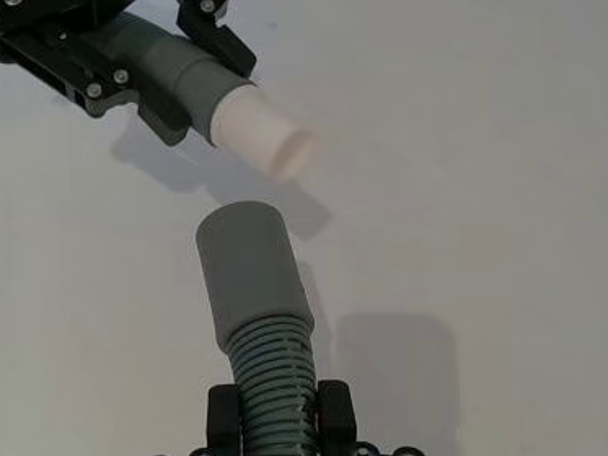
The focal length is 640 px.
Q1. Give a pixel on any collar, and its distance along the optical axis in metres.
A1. (248, 264), 0.174 m

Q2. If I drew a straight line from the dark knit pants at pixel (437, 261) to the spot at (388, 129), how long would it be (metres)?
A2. The camera can't see the dark knit pants from here.

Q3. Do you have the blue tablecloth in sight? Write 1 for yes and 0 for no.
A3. 0

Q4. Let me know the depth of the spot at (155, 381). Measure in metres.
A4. 0.279 m

